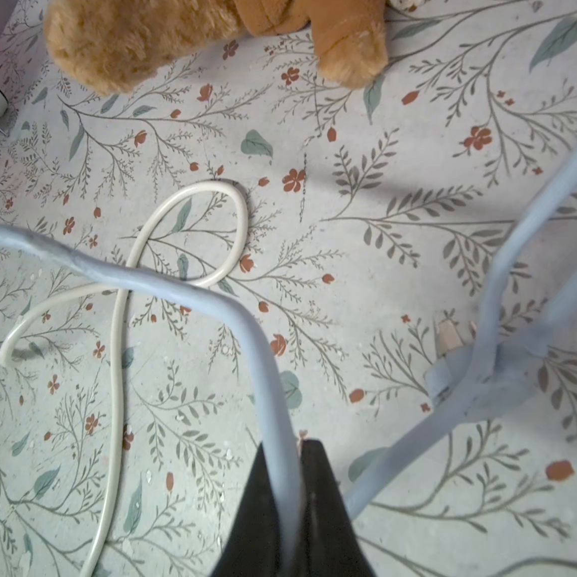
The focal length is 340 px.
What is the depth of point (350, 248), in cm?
19.8
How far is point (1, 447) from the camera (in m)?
0.287
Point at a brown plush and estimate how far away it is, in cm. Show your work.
Pixel: (122, 23)
Endpoints: (45, 33), (384, 33)
Apparent size = 384 - 45 = 339 px
Real size: about 19.9 cm
Distance = focal length * real size / apparent size = 340 * 19.9 / 339 = 20.0 cm
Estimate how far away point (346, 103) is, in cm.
22.5
